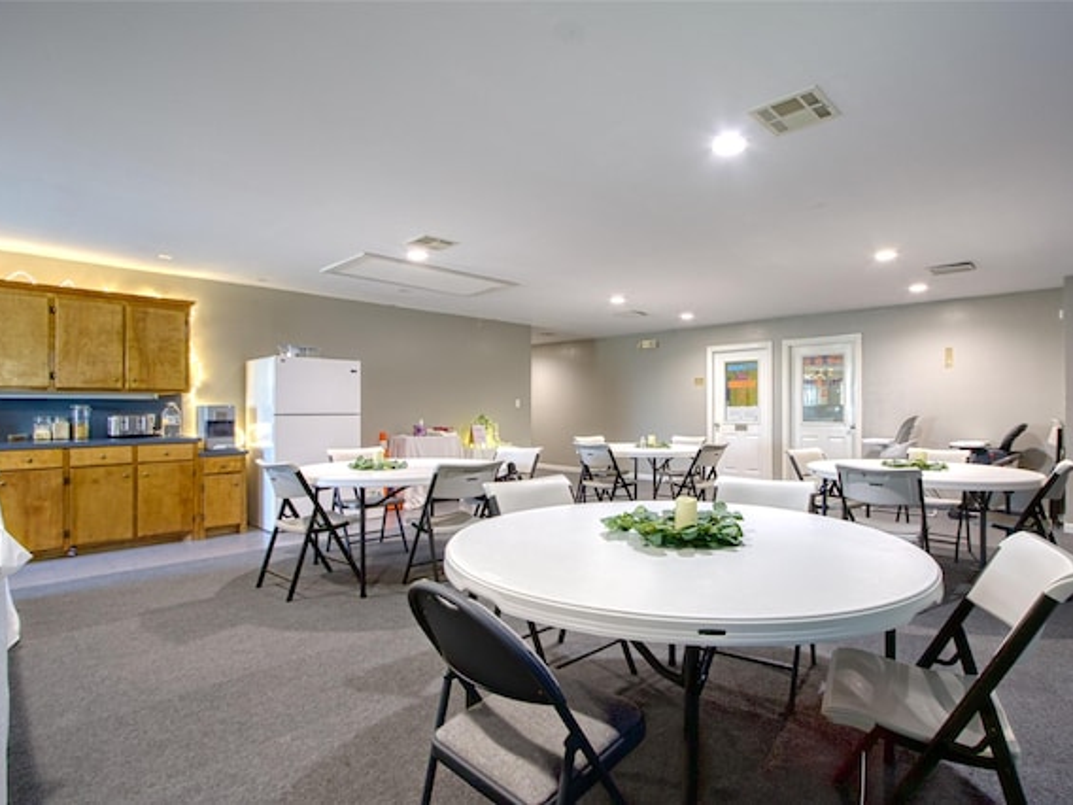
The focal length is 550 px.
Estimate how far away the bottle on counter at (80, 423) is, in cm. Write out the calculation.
Edges: (81, 404), (78, 441)
Physical size: about 32.0 cm
Size in the image = sqrt((81 - 78)^2 + (441 - 404)^2) = 37 px
Depth = focal length * physical size / size in the image = 550 * 32.0 / 37 = 475.7 cm
